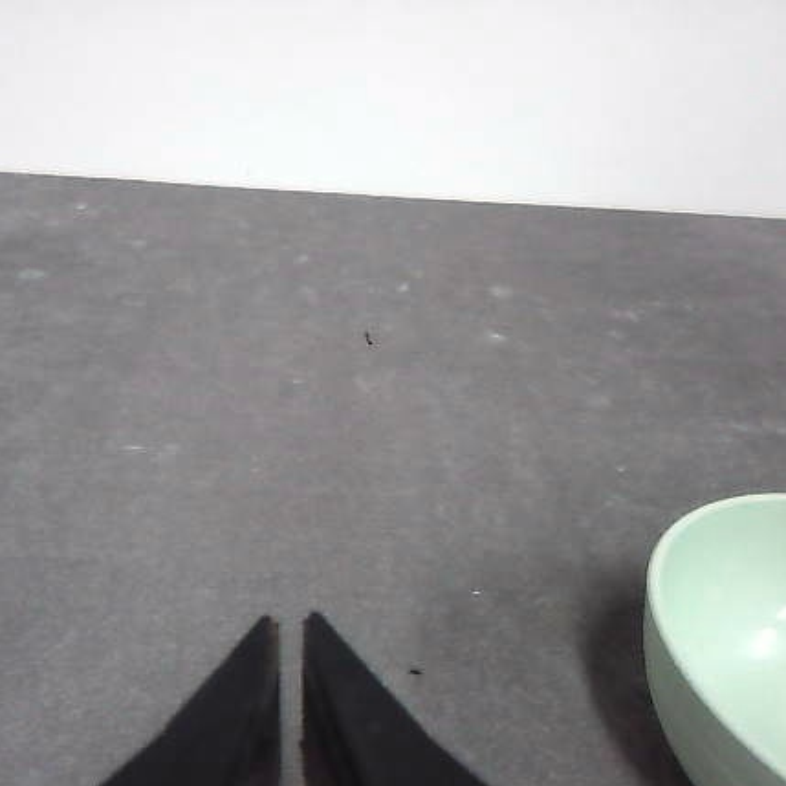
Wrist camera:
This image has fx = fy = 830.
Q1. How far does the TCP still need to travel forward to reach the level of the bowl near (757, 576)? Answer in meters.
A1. It's 0.142 m.

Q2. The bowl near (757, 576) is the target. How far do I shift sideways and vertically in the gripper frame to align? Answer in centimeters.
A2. The gripper should go 15.5 cm right and 7.0 cm down.

